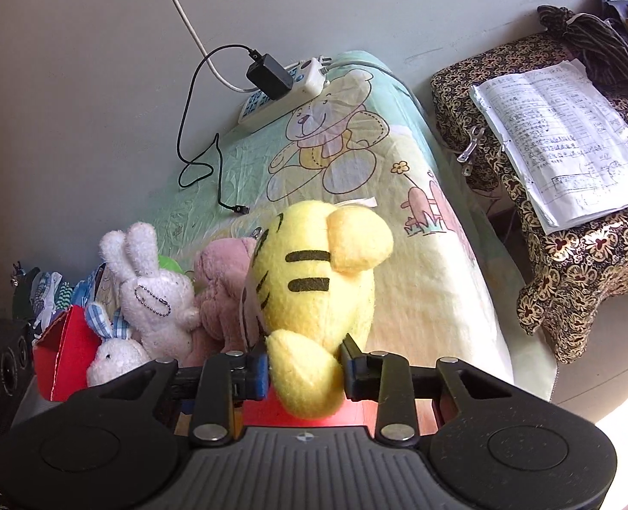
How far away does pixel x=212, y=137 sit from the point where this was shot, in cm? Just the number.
62.0
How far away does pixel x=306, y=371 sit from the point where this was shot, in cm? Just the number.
10.4
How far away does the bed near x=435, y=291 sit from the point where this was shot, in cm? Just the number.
21.4
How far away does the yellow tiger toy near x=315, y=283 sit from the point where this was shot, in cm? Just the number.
12.0
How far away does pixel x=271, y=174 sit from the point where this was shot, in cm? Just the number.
42.0
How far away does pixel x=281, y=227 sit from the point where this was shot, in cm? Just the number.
14.0
